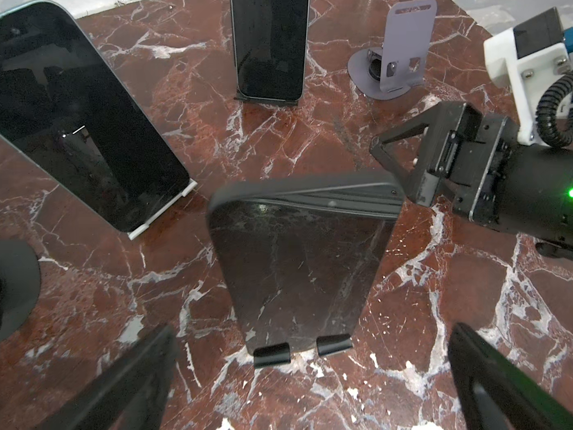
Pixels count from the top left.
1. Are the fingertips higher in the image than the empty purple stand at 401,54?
no
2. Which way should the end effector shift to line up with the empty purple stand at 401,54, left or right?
right
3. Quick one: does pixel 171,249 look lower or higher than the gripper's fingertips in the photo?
higher
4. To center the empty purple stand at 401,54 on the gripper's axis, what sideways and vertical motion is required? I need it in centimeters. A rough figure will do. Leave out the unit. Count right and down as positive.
[10, -7]
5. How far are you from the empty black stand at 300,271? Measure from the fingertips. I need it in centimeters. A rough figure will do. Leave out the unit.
3
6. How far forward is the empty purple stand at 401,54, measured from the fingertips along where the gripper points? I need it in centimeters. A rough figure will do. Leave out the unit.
27
